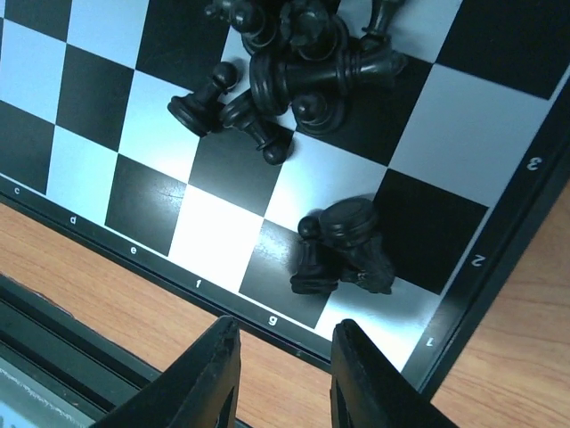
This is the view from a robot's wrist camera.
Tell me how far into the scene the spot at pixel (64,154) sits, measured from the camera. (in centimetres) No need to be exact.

14cm

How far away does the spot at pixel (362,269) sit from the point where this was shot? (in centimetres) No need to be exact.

11cm

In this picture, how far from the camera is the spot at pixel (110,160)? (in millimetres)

135mm

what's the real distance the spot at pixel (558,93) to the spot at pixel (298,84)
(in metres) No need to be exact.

0.07m

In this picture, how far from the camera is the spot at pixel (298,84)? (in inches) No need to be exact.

4in

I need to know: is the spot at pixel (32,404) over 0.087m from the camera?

Yes

